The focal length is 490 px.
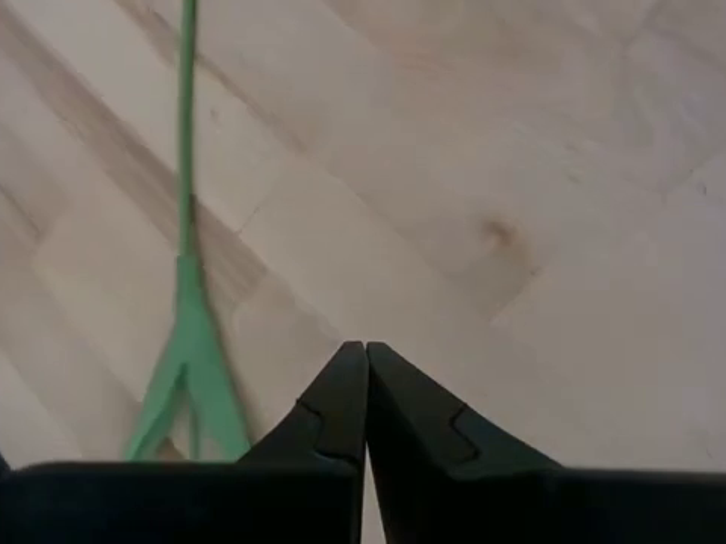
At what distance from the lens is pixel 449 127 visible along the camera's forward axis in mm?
184

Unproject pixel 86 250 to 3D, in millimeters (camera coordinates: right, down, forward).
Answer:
(-133, -11, 225)

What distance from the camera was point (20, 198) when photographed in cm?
23.2

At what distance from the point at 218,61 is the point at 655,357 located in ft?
0.662

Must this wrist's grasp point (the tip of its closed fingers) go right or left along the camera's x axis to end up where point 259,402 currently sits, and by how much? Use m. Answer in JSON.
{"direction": "left", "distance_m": 0.046}

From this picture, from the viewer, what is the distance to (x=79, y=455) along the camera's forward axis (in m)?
0.234

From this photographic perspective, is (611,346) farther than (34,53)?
No

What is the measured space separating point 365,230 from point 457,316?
48 mm

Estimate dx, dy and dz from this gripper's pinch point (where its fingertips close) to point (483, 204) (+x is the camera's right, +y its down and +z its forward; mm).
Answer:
(42, -44, 74)

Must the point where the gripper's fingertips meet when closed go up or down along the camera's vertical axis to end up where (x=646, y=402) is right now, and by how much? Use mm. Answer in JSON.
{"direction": "down", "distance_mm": 26}

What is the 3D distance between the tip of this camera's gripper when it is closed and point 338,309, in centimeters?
9.0

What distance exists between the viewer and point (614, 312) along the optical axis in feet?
0.578

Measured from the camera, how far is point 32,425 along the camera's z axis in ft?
0.790

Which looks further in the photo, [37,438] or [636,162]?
[37,438]

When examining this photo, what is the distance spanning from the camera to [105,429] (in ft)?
0.754

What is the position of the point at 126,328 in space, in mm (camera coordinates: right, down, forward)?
(-112, 27, 223)

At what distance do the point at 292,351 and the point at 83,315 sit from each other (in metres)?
0.110

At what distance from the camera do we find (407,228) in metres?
0.190

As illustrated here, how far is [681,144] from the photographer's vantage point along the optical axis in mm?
168

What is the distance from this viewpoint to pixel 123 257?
22.0 centimetres

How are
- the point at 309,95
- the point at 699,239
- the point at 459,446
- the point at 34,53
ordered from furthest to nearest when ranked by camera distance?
the point at 34,53 → the point at 309,95 → the point at 699,239 → the point at 459,446

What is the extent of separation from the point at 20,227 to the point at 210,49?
0.134 meters

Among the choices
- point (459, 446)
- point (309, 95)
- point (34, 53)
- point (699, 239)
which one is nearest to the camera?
point (459, 446)

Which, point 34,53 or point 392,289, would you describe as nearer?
point 392,289

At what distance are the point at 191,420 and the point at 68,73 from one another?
0.572ft

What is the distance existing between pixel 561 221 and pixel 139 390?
0.642ft

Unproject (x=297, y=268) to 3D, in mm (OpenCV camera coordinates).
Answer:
(-28, -2, 201)
